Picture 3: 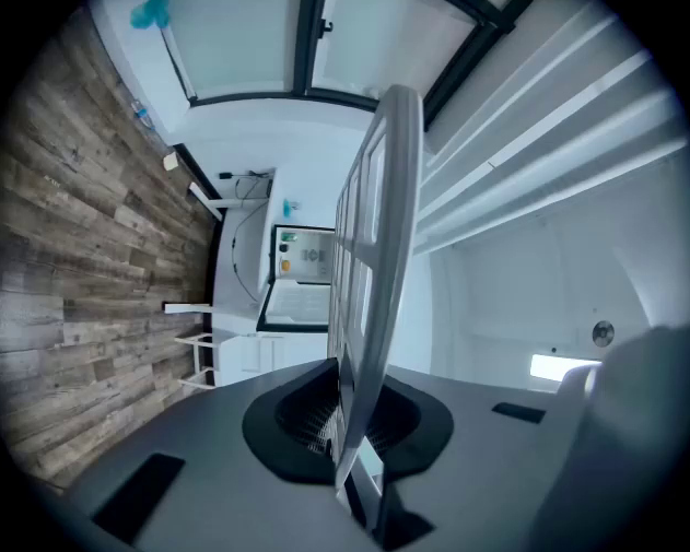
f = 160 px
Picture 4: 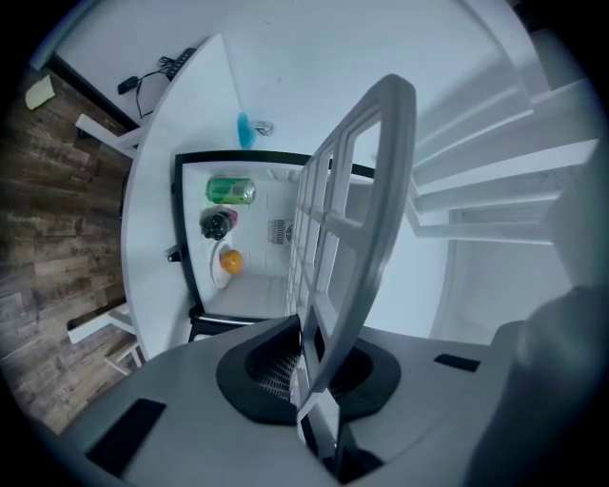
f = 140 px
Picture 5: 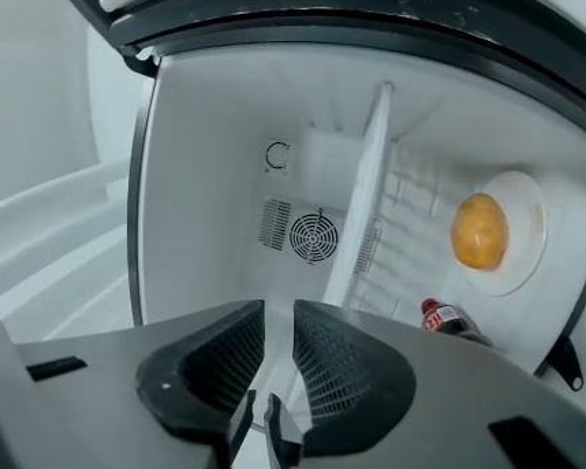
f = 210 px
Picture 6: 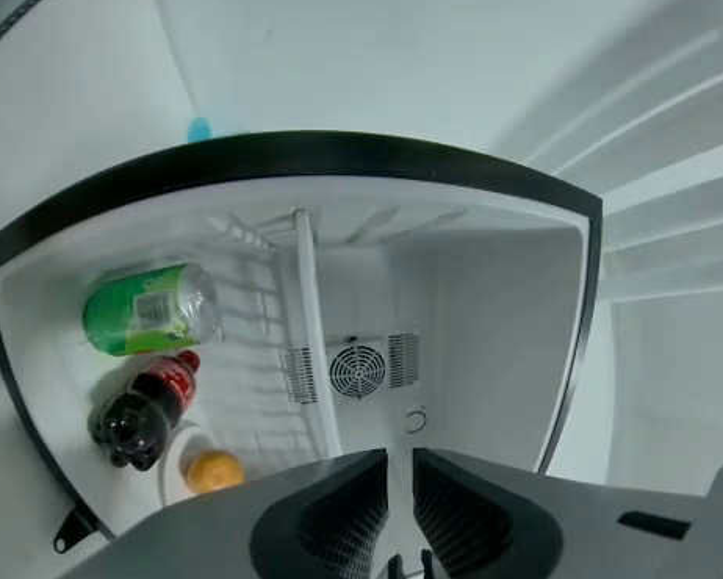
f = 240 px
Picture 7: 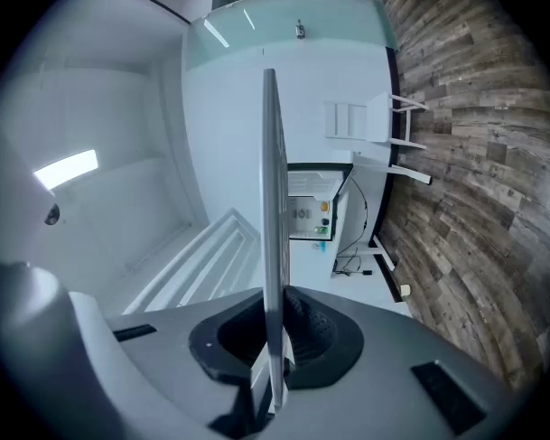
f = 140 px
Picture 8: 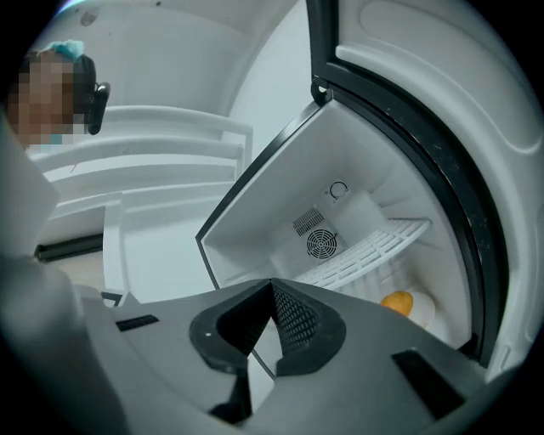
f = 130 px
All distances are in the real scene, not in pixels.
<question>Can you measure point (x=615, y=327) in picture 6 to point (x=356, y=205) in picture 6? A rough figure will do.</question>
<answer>1.6 m.</answer>
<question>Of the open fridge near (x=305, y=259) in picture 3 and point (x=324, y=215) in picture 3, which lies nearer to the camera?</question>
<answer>The open fridge near (x=305, y=259) in picture 3.</answer>
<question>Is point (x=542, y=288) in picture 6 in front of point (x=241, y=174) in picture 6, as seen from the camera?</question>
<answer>No.</answer>
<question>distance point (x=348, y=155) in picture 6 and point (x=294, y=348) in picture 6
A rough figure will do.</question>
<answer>0.3 m.</answer>
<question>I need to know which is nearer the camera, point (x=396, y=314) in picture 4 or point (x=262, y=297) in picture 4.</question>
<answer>Point (x=262, y=297) in picture 4.</answer>
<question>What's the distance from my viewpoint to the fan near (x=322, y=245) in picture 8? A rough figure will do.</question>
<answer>0.3 m.</answer>
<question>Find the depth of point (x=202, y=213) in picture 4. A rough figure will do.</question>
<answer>0.3 m.</answer>
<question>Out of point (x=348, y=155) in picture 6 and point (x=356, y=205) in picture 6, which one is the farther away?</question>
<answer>Point (x=356, y=205) in picture 6.</answer>
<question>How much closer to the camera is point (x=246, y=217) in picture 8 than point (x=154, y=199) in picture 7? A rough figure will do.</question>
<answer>1.4 m.</answer>
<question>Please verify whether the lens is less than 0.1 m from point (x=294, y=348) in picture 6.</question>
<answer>No.</answer>
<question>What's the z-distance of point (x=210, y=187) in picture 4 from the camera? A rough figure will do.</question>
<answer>0.3 m.</answer>
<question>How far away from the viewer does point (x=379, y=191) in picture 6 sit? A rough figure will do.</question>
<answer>0.1 m.</answer>
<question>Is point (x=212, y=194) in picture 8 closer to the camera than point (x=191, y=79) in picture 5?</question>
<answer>No.</answer>
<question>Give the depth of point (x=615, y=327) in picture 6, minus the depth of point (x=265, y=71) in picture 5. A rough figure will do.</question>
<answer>0.7 m.</answer>
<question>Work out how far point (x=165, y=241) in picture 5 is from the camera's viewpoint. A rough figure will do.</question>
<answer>0.2 m.</answer>
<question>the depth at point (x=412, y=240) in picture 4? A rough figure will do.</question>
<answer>0.8 m.</answer>
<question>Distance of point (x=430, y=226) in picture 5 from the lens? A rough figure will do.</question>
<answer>0.3 m.</answer>
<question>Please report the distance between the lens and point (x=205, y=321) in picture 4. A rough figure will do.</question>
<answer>0.3 m.</answer>
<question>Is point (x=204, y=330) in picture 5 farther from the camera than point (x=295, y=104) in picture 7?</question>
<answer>No.</answer>
